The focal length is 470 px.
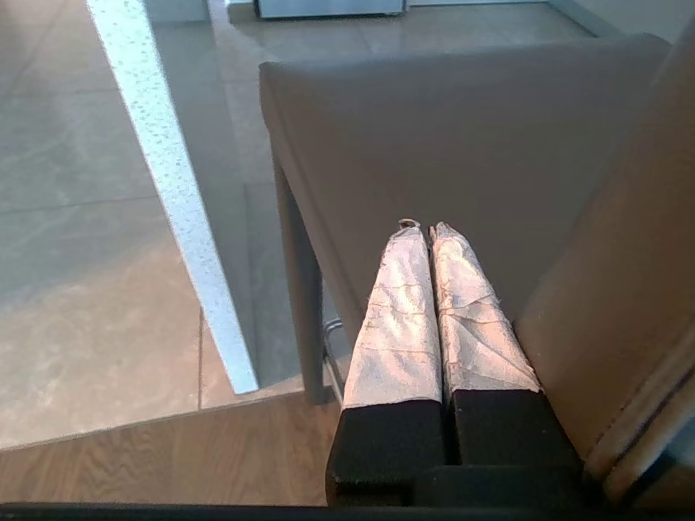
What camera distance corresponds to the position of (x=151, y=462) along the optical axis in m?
0.76

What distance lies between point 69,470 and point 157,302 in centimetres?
33.6

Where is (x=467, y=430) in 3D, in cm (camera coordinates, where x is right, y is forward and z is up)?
(2.0, 7.6, -2.8)

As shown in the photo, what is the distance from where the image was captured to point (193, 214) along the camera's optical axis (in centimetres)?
55.0

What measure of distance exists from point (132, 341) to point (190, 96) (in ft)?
1.76

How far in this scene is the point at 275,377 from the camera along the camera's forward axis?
33.82 inches

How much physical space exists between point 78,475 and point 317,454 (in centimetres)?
36.5

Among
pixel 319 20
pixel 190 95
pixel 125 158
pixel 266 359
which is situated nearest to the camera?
pixel 190 95

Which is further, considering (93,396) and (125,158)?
(125,158)

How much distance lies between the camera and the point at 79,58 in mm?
1788

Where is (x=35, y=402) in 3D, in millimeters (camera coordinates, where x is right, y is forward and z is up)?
(-524, 828, -241)

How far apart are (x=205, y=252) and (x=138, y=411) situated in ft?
1.27

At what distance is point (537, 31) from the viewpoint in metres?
2.00

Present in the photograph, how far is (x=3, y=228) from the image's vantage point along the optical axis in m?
1.14

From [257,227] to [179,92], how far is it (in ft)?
2.10

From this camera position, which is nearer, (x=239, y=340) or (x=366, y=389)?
(x=366, y=389)

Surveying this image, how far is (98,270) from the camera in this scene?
1044mm

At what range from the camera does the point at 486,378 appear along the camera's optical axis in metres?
0.09

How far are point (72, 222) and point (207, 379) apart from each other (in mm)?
584

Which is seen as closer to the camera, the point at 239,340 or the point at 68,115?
the point at 239,340

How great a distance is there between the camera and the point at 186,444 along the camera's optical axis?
774 millimetres

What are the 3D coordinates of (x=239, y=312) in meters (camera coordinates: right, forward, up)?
(-0.160, 0.722, -0.079)

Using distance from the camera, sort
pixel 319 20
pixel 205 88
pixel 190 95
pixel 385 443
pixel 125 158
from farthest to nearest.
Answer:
pixel 319 20 → pixel 125 158 → pixel 205 88 → pixel 190 95 → pixel 385 443
